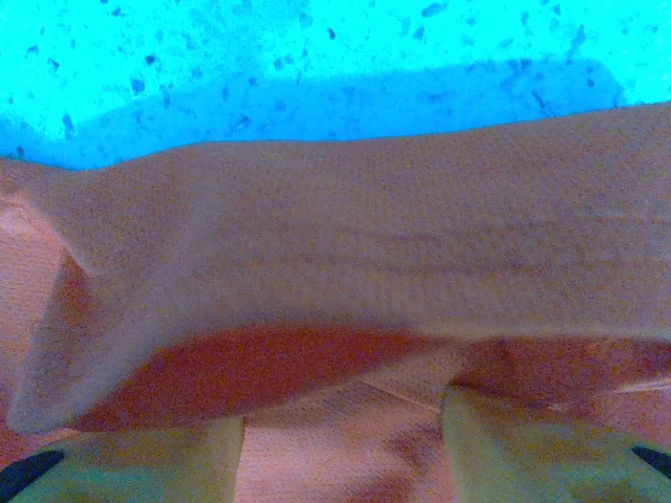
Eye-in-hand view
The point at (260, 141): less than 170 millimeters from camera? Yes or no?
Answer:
yes
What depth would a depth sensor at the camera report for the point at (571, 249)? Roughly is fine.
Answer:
roughly 69 millimeters
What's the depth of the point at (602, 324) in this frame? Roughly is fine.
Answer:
roughly 65 millimeters
